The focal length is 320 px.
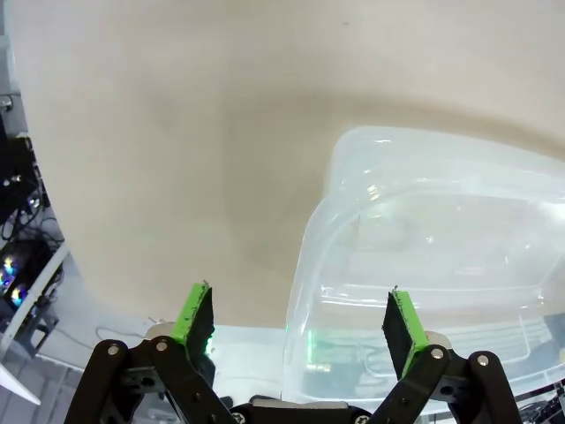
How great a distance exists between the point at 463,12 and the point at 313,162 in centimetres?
13.4

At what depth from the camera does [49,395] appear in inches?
87.76

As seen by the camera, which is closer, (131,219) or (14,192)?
(131,219)

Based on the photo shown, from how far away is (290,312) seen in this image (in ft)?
0.896

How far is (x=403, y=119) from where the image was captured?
7.02 inches

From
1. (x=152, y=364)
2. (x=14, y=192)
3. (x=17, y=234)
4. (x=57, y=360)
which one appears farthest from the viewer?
(x=57, y=360)

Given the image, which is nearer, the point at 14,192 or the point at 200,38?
the point at 200,38

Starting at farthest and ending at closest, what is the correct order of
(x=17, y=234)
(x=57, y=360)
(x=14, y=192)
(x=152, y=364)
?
(x=57, y=360) → (x=17, y=234) → (x=14, y=192) → (x=152, y=364)

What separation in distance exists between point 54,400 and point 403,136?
363.7 centimetres

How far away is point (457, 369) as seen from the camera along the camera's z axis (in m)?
0.086

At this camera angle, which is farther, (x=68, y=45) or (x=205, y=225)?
(x=205, y=225)

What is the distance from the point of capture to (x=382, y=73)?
0.536ft

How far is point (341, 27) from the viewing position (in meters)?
0.150

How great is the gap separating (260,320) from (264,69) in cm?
22.5

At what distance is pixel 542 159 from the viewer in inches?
7.14

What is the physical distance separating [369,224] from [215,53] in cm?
15.4

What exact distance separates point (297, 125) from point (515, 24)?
0.516 feet

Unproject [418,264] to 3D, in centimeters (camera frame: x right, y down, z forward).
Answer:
(11.2, 3.9, 24.7)

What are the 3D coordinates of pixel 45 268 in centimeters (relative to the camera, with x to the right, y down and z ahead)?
(-114.1, 25.1, 123.0)

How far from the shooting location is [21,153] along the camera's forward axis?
39.77 inches

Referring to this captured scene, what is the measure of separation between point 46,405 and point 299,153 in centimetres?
359.1

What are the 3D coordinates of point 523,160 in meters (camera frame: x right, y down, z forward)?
(0.174, -0.041, 0.184)

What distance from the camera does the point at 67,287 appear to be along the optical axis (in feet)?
5.469
